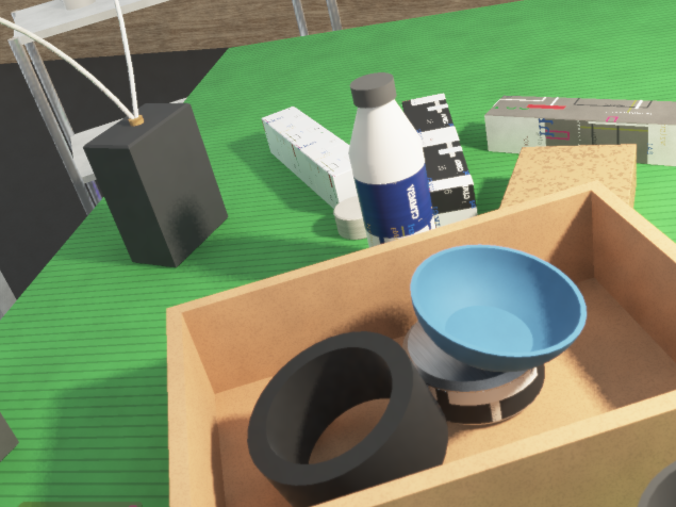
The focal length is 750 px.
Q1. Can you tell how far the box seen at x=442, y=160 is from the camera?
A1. Roughly 0.657 m.

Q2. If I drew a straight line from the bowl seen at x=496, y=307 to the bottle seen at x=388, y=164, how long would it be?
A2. Roughly 0.124 m.

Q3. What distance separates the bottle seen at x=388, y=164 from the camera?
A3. Roughly 0.511 m.

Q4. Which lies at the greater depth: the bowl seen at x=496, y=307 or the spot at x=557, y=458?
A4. The bowl seen at x=496, y=307.

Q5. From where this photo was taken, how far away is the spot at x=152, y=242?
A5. Roughly 0.666 m.

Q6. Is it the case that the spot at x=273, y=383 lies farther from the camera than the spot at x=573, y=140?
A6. No.

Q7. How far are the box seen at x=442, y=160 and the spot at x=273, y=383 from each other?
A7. Roughly 0.304 m.

